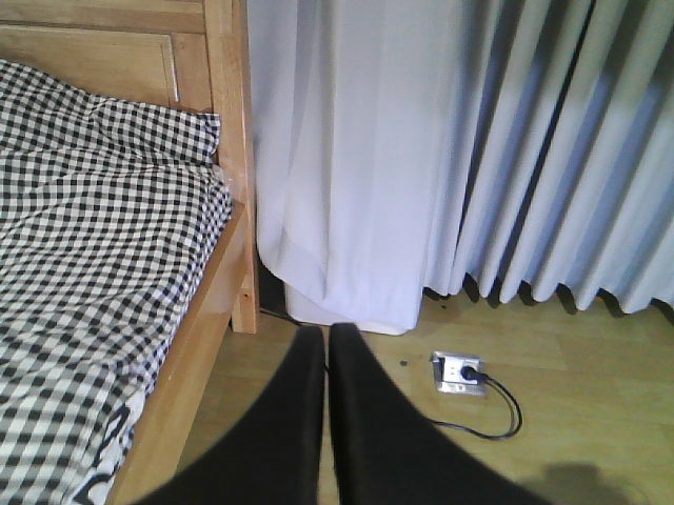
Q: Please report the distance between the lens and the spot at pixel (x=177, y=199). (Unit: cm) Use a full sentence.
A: Relative to the camera, the spot at pixel (x=177, y=199) sits at a depth of 87.1 cm.
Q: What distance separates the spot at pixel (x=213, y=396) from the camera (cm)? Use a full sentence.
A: In camera coordinates, the spot at pixel (x=213, y=396) has a depth of 120.7 cm.
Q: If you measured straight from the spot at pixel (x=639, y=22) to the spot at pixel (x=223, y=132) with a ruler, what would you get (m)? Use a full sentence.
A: A straight line from the spot at pixel (x=639, y=22) to the spot at pixel (x=223, y=132) would be 0.872 m long.
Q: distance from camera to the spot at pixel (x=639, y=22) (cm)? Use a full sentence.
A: In this image, the depth of the spot at pixel (x=639, y=22) is roughly 106.5 cm.
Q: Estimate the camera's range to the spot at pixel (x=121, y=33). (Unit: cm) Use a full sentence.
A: The camera is separated from the spot at pixel (x=121, y=33) by 95.8 cm.
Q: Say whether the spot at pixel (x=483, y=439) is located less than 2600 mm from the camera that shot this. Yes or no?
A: yes
